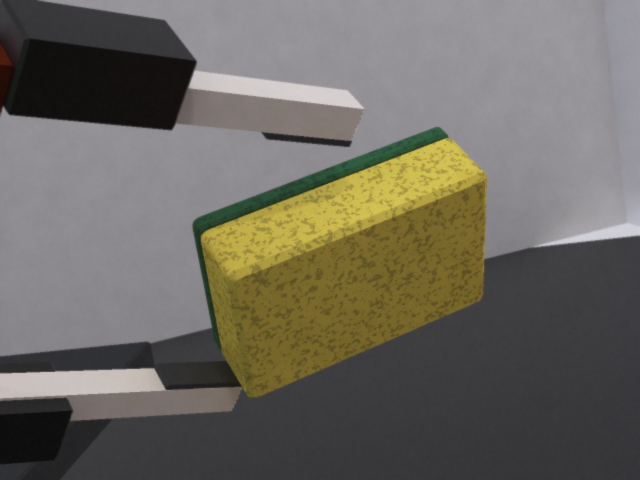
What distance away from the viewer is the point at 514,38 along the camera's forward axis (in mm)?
4262

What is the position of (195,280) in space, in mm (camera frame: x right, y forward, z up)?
(-423, 4024, -138)

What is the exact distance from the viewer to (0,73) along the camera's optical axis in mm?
282

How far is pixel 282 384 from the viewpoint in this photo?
393mm

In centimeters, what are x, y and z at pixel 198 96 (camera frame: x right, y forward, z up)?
(-3.3, 31.8, 3.9)

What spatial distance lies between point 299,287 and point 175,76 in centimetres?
9.1

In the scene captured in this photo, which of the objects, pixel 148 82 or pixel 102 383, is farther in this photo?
pixel 102 383

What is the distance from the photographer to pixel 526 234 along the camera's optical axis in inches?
173.57

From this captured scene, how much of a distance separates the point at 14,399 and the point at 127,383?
39mm

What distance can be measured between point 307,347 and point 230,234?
0.049 m

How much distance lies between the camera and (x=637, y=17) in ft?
13.696

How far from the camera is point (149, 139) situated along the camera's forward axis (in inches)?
153.35

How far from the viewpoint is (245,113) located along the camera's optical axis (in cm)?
32.9

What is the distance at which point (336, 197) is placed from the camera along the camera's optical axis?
0.374 metres

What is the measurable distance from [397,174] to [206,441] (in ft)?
9.045

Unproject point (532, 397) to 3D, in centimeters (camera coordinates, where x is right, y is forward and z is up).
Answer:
(53.8, 299.8, -39.9)

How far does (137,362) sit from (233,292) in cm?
66.4

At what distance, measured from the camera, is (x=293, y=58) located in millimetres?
4009

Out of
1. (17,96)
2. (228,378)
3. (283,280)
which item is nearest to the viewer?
(17,96)

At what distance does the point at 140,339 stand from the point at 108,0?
1.123m

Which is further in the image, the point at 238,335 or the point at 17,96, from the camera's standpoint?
the point at 238,335

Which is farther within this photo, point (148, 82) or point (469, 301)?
point (469, 301)

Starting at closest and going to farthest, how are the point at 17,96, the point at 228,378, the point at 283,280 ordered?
the point at 17,96 → the point at 283,280 → the point at 228,378
